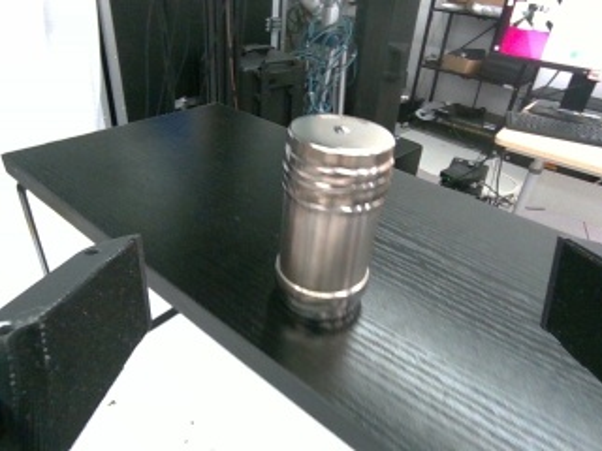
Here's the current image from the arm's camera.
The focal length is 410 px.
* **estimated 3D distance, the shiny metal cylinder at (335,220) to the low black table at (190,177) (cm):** 16.0
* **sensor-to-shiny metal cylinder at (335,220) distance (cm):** 15.0
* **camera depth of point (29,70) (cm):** 148.9
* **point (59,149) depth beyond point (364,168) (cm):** 15.9
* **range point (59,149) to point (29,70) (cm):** 153.0
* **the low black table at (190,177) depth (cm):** 28.0
